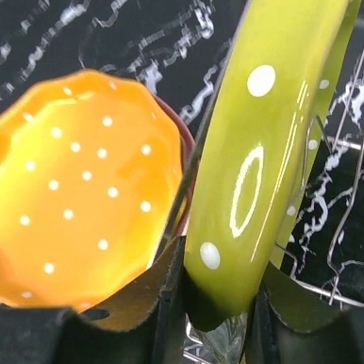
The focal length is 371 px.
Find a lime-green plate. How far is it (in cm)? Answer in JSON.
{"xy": [275, 128], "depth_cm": 7.5}
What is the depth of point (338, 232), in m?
0.283
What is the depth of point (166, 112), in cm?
29.4
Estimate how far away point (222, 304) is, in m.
0.095
